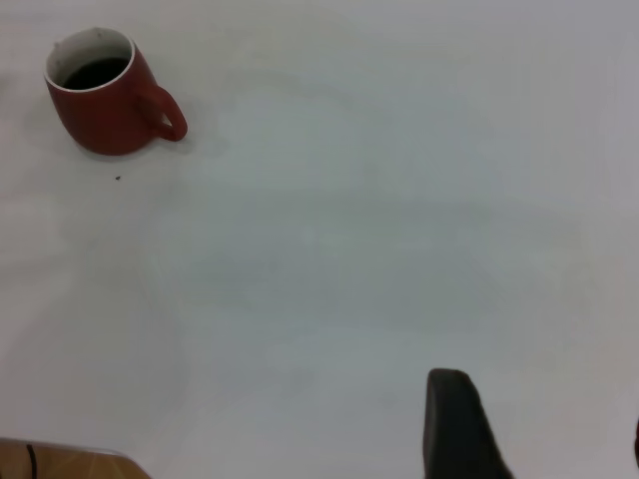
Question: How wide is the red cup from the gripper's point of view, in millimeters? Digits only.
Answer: 81

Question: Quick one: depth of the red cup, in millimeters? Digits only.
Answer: 475

